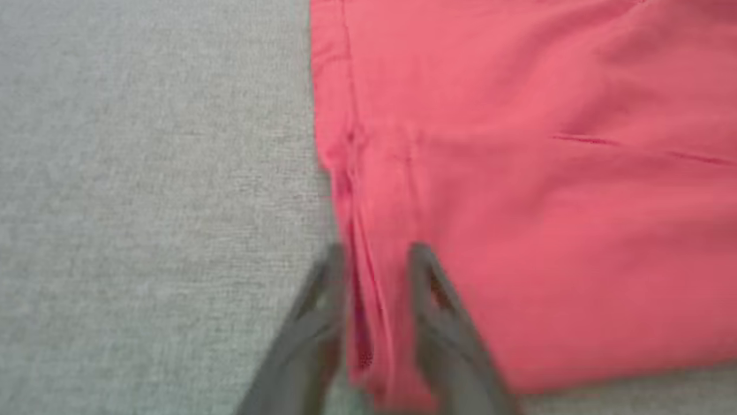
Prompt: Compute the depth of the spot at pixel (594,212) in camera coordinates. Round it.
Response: 13 cm

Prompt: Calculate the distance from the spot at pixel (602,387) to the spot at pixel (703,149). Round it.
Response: 11 cm

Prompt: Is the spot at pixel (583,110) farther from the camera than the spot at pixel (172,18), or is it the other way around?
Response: the spot at pixel (172,18)

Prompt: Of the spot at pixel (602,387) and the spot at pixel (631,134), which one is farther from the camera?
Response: the spot at pixel (631,134)

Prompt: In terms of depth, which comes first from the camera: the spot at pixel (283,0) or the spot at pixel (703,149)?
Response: the spot at pixel (703,149)

